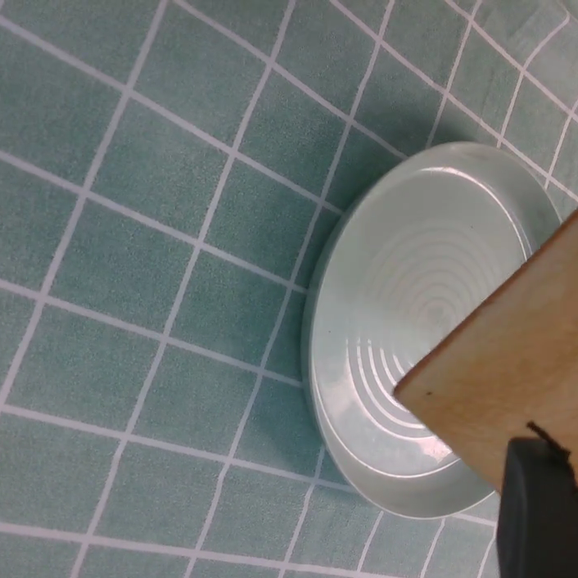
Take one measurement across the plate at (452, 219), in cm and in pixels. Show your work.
True size ~ 17.1 cm
Edges: (372, 502), (463, 143)
Size in the image = sqrt((463 - 372)**2 + (502 - 143)**2) = 370 px
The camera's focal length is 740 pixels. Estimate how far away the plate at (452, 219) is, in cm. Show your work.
Distance = focal length * true size / size in the image = 740 * 17.1 / 370 = 34.2 cm
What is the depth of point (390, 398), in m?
0.343
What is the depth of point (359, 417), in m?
0.331
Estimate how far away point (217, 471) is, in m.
0.306
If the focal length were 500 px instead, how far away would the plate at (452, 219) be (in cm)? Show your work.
Distance = focal length * true size / size in the image = 500 * 17.1 / 370 = 23.1 cm
